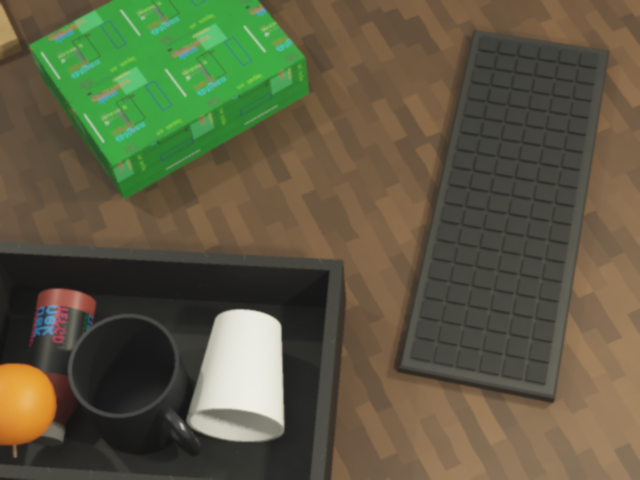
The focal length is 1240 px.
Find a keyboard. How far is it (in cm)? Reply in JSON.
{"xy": [508, 218], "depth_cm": 108.6}
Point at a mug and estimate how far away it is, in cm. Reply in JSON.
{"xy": [132, 380], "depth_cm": 103.9}
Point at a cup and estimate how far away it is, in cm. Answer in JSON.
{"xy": [240, 380], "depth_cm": 95.9}
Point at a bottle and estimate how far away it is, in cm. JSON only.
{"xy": [56, 349], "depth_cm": 100.6}
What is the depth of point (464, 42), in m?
1.197
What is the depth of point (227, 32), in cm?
114.5
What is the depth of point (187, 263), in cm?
101.4
